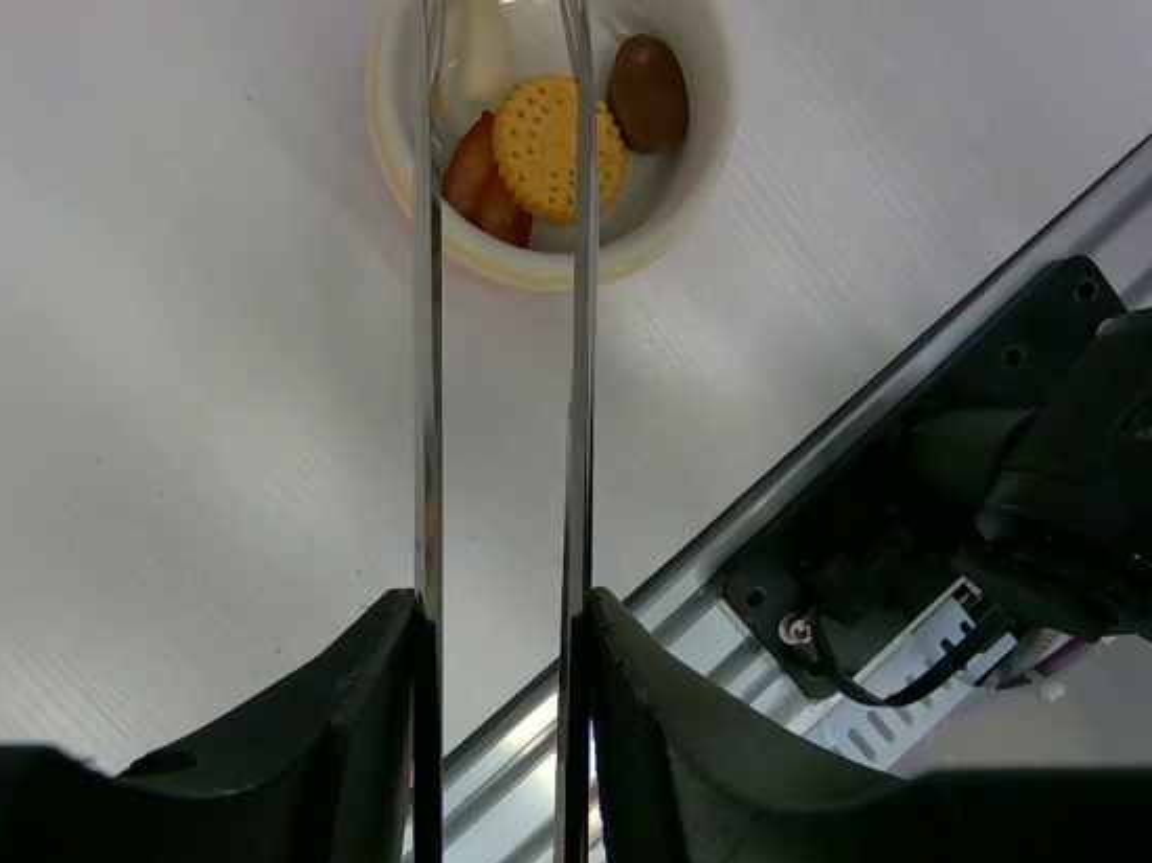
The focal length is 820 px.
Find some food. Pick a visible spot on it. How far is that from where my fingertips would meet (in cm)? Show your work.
Where the fingertips would meet: at (497, 609), depth: about 14.9 cm
Food: at (646, 84), depth: about 26.7 cm
Forward = object depth - fingertip depth = 26.7 - 14.9 = 11.8 cm
Right of the fingertips: about 5.0 cm
Down from the fingertips: about -15.7 cm
Distance = sqrt(forward^2 + right^2 + down^2) = sqrt(11.8^2 + 5.0^2 + (-15.7)^2) = 20.3 cm
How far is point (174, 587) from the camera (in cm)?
29.8
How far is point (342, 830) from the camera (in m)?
0.08
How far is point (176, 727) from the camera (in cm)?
30.5
